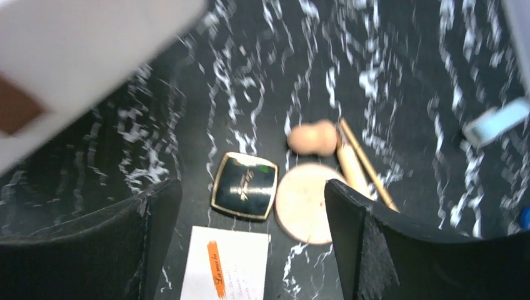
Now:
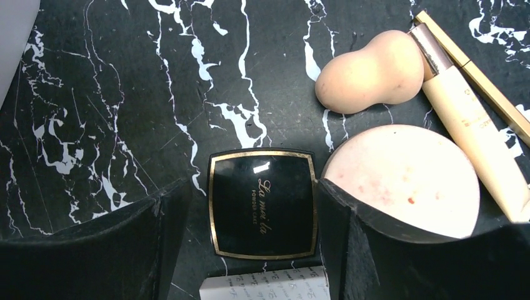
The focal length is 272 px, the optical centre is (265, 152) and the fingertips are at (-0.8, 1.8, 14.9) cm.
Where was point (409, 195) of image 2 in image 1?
[321, 201]
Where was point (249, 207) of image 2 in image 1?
[239, 183]
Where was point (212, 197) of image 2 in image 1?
[220, 173]
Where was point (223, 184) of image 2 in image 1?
[228, 167]
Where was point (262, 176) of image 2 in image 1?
[250, 169]
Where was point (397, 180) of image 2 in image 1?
[316, 192]
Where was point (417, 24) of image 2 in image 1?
[339, 123]
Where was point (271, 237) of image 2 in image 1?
[246, 203]
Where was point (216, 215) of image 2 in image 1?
[219, 183]
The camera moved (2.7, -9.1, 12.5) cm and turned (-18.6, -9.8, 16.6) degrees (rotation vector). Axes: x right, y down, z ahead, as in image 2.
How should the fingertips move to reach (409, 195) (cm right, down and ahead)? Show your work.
Same point in image 1: (321, 201)
Lens distortion: small
Corrected for the turn = (321, 201) rotated by (18.6, 9.8, -16.6) degrees = (371, 87)
Parallax in y = 87 - 195 = -108 px
Pixels from centre = 87 - 152 = -65 px
Depth = (focal length * move down - pixels from centre * move ahead) / parallax = (272 * (-9.1) - (-65) * 12.5) / (-108) = (-2475.2 - (-812.5)) / (-108) = -1662.7 / (-108) = 15.4 cm
Right of the camera = (x - centre x) * depth / focal length = (409 - 265) * 15.4 / 272 = 8.2 cm
Down from the camera = (y - centre y) * depth / focal length = (195 - 152) * 15.4 / 272 = 2.4 cm
From the fingertips = (right, down, depth) - fingertips = (8.2, 2.4, 15.4) - (-0.8, 1.8, 14.9) = (9.0, 0.6, 0.5) cm
Between the fingers? no
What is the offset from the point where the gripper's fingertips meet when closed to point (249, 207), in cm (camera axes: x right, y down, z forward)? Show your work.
Same point in image 1: (239, 183)
Lens distortion: small
Corrected for the turn = (239, 183) rotated by (18.6, 9.8, -16.6) degrees = (282, 94)
Parallax in y = 94 - 207 = -113 px
Pixels from centre = 94 - 152 = -58 px
Depth = (focal length * move down - pixels from centre * move ahead) / parallax = (272 * (-9.1) - (-58) * 12.5) / (-113) = (-2475.2 - (-725)) / (-113) = -1750.2 / (-113) = 15.5 cm
Right of the camera = (x - centre x) * depth / focal length = (249 - 265) * 15.5 / 272 = -0.9 cm
Down from the camera = (y - centre y) * depth / focal length = (207 - 152) * 15.5 / 272 = 3.1 cm
From the fingertips = (right, down, depth) - fingertips = (-0.9, 3.1, 15.5) - (-0.8, 1.8, 14.9) = (-0.1, 1.3, 0.6) cm
Between the fingers? maybe
